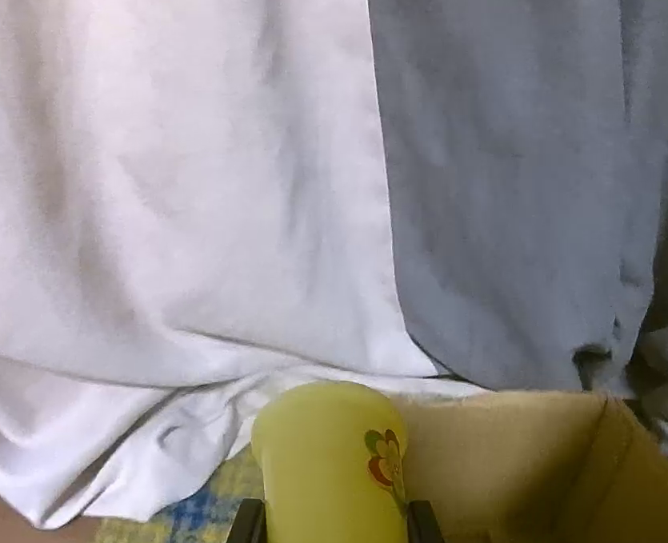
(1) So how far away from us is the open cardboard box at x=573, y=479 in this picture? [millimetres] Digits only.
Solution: 321
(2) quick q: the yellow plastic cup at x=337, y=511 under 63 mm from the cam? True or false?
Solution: False.
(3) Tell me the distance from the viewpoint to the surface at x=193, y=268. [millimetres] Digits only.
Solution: 351
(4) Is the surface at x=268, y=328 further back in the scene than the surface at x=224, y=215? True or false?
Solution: True.
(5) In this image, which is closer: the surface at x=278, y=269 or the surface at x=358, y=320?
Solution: surface at x=278, y=269
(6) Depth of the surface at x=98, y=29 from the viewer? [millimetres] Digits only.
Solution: 282
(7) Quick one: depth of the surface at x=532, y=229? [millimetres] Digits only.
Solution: 337
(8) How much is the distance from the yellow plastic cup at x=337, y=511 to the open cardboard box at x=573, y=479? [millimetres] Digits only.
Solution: 313
